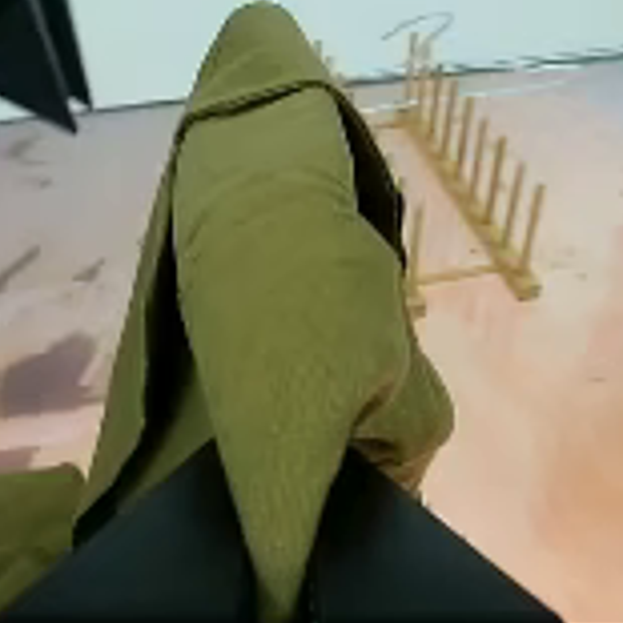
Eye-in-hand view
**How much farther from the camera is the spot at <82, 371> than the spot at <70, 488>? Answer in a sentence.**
The depth offset of the spot at <82, 371> relative to the spot at <70, 488> is 10 cm.

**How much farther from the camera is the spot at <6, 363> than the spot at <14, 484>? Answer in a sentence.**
The depth offset of the spot at <6, 363> relative to the spot at <14, 484> is 10 cm.

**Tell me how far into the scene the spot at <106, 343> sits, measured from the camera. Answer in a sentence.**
The camera is separated from the spot at <106, 343> by 74 cm.

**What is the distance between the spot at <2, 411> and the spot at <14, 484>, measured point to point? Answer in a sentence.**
The segment joining the spot at <2, 411> and the spot at <14, 484> has a length of 8 cm.

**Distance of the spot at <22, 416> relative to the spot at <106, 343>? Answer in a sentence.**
The spot at <106, 343> and the spot at <22, 416> are 10 cm apart.

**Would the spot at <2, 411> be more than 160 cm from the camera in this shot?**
No.

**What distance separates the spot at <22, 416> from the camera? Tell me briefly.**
The spot at <22, 416> is at a depth of 67 cm.

